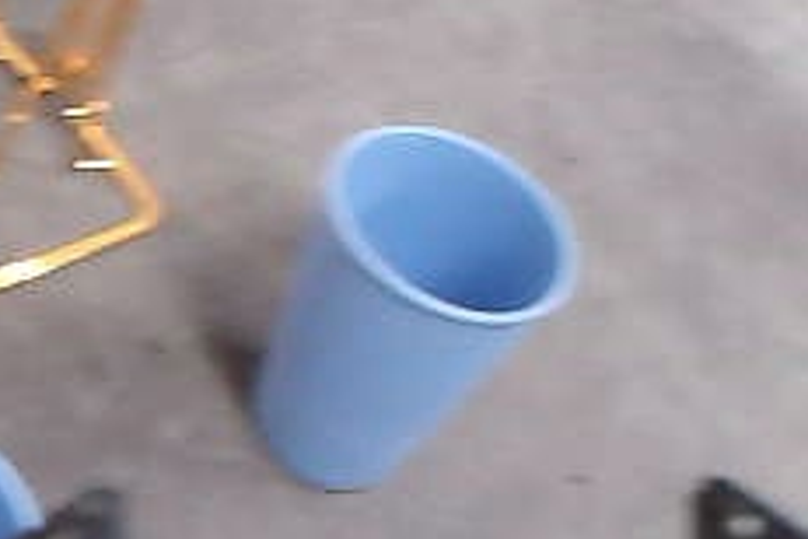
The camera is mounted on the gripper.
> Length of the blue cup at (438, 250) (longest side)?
123 millimeters.
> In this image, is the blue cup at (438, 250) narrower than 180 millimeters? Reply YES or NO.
YES.
